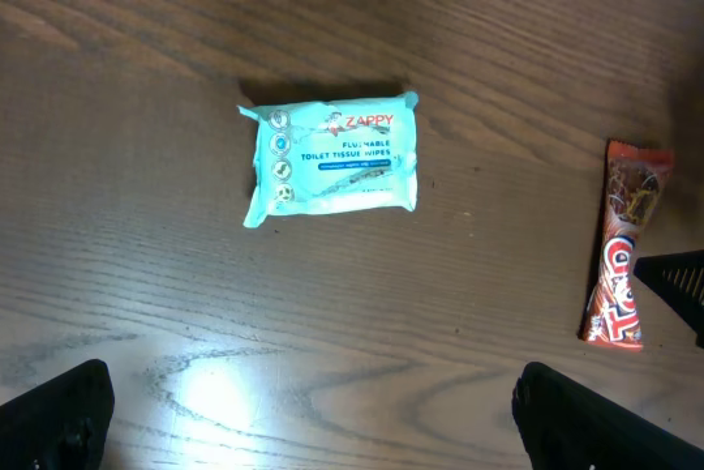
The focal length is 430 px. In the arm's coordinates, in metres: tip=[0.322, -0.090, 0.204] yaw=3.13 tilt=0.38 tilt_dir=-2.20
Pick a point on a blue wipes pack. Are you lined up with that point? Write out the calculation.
Blue wipes pack: at (335, 162)
Spot straight below the gripper: (239, 239)
Offset right in the picture ≈ 0.059 m
Offset up in the picture ≈ 0.054 m
Picture right, in the arm's axes = (cos(yaw), sin(yaw)) = (cos(3.13), sin(3.13)) = (-1.000, 0.012)
Picture up, in the arm's axes = (-sin(yaw), cos(yaw)) = (-0.012, -1.000)
Move = offset right × picture right + offset up × picture up = 0.059 × (-1.000, 0.012) + 0.054 × (-0.012, -1.000) = (-0.060, -0.053) m
Goal = tip + move = (0.322, -0.090) + (-0.060, -0.053) = (0.262, -0.143) m
Length of the move = √((-0.060)² + (-0.053)²) = 0.080 m
Lined up (within 0.02 m)? 0.080 ≥ 0.02, so no
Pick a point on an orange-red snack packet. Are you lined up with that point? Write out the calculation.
Orange-red snack packet: at (639, 167)
Spot straight below the gripper: (239, 239)
Offset right in the picture ≈ 0.342 m
Offset up in the picture ≈ 0.056 m
Picture right, in the arm's axes = (cos(yaw), sin(yaw)) = (cos(3.13), sin(3.13)) = (-1.000, 0.012)
Picture up, in the arm's axes = (-sin(yaw), cos(yaw)) = (-0.012, -1.000)
Move = offset right × picture right + offset up × picture up = 0.342 × (-1.000, 0.012) + 0.056 × (-0.012, -1.000) = (-0.343, -0.052) m
Goal = tip + move = (0.322, -0.090) + (-0.343, -0.052) = (-0.021, -0.142) m
Length of the move = √((-0.343)² + (-0.052)²) = 0.347 m
Lined up (within 0.02 m)? 0.347 ≥ 0.02, so no
